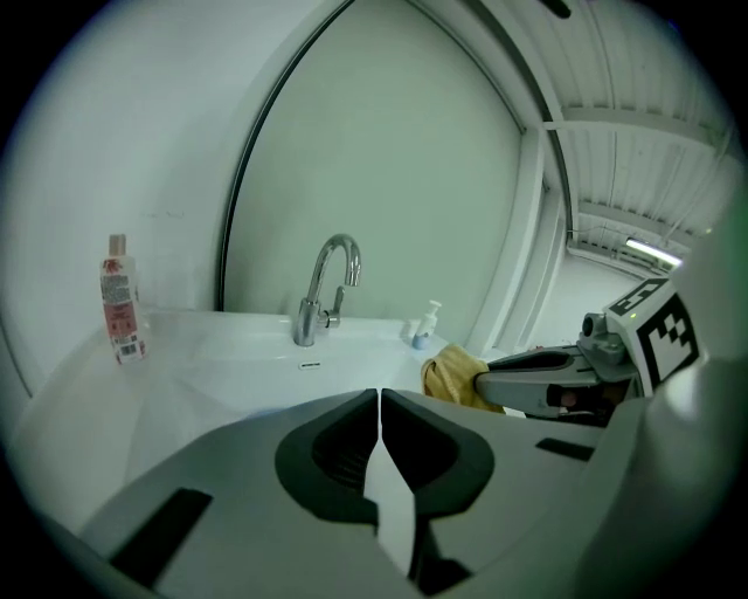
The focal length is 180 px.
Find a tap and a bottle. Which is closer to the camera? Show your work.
Tap: pixel (312, 318), depth: about 37.9 cm
Bottle: pixel (424, 331), depth: about 54.9 cm
Comparison: 37.9 < 54.9
Closer: tap
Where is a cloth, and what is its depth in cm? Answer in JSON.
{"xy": [448, 374], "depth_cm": 15.4}
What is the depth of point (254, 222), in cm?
41.2
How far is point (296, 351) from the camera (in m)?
0.36
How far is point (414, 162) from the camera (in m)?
0.58
